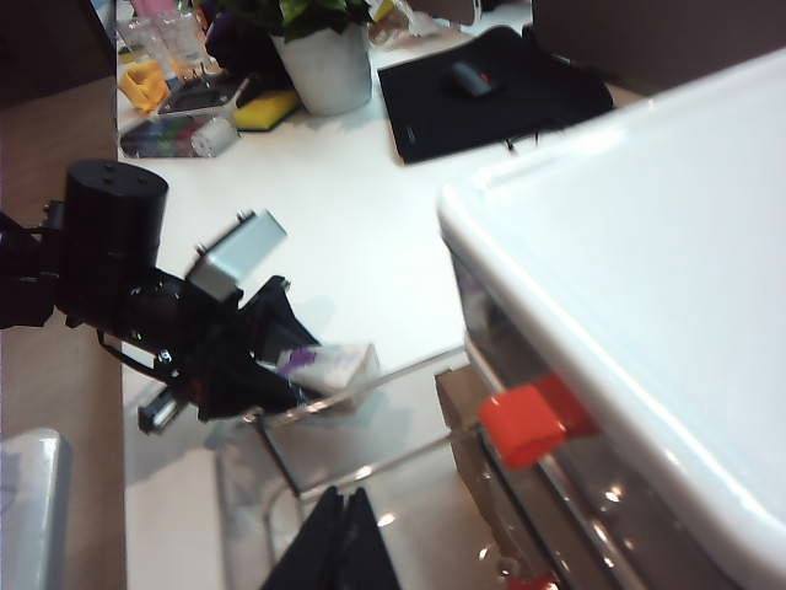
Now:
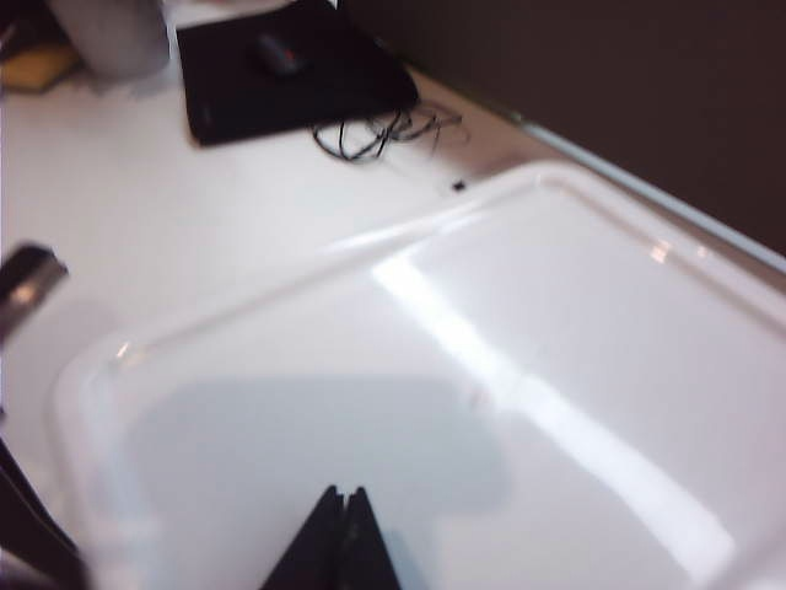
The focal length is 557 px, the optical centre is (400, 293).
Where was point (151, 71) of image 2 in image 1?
[357, 108]
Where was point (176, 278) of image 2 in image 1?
[392, 269]
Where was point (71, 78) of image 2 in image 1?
[292, 117]
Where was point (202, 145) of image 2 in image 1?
[406, 163]
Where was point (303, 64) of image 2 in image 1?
[497, 84]
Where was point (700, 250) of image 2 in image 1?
out of view
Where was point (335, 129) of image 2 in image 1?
[530, 141]
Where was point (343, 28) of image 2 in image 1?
[532, 53]
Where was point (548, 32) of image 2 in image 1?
[768, 18]
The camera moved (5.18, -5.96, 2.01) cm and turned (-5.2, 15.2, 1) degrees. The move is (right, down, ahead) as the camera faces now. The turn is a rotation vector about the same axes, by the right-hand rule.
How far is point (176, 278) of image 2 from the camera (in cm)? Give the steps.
Same point in image 1: (392, 269)
Lens distortion: small
With the camera's turn undone = (392, 269) rotated by (5.2, -15.2, -1) degrees = (238, 217)
Shift in x = 238 - 176 = 62 px
Pixels from centre = 238 - 400 = -162 px
Depth = (focal length * move right - pixels from centre * move ahead) / shift = (557 * 5.18 - (-162) * 2.01) / 62 = (2885.26 - (-325.62)) / 62 = 3210.88 / 62 = 51.8 cm
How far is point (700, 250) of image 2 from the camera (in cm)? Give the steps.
Same point in image 1: out of view, so can't triangulate
Depth by eye: about 49.5 cm
